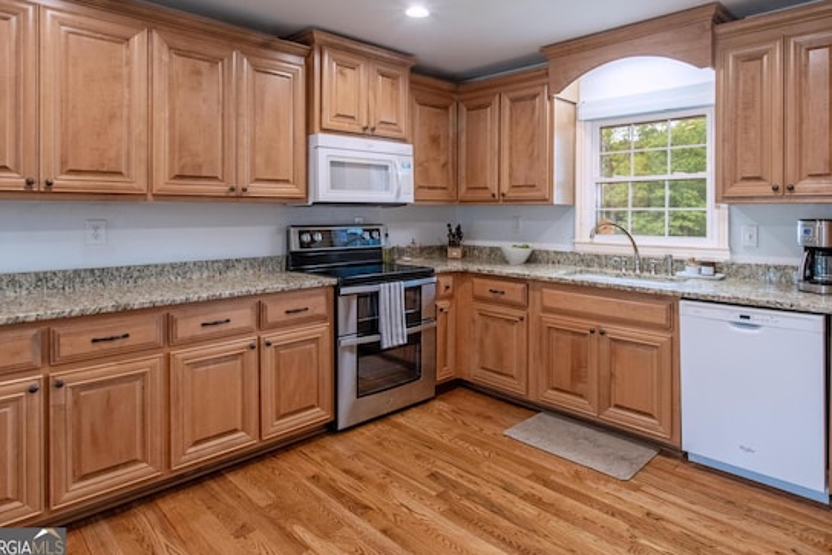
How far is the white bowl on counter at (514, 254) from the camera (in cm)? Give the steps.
Opposite edges: (500, 249), (533, 249)
Real size ≈ 24.4 cm
Apparent size = 533 - 500 = 33 px
Focal length ≈ 520 px
Distance from the camera = focal length · real size / apparent size = 520 · 24.4 / 33 = 384.5 cm
